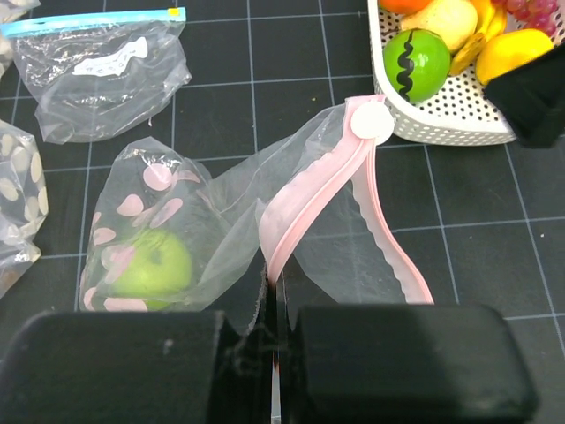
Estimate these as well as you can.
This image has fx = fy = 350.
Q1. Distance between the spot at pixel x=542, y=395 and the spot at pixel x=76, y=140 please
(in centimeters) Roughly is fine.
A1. 60

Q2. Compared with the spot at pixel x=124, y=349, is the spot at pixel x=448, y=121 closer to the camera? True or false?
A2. False

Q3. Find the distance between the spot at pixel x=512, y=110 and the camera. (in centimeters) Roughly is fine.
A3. 24

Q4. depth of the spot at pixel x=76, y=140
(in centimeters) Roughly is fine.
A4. 42

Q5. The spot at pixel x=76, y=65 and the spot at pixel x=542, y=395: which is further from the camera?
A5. spot at pixel x=76, y=65

